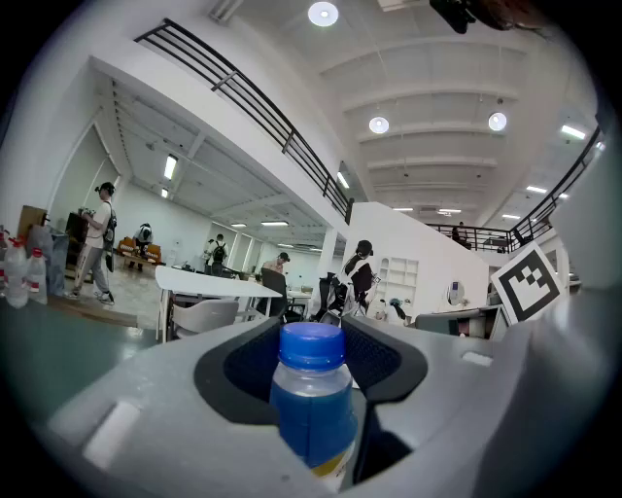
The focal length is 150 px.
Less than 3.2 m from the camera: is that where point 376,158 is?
no
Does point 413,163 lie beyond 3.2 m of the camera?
yes
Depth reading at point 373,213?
4.44 m
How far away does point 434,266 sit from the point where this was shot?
3.02 m
